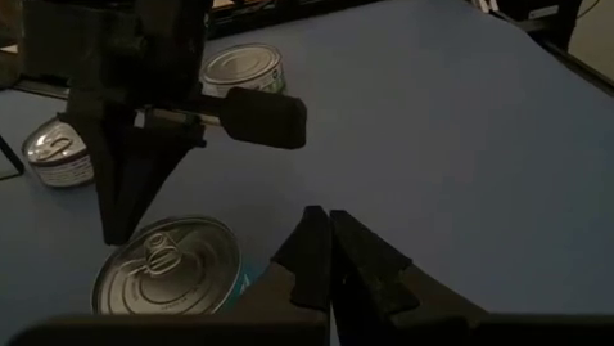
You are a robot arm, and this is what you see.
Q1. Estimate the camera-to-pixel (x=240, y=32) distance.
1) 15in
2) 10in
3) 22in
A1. 3

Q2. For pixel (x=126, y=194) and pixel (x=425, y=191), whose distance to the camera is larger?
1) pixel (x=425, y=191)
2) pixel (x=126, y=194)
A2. 1

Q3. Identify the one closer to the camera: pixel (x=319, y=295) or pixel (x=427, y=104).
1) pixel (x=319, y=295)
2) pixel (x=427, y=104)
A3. 1

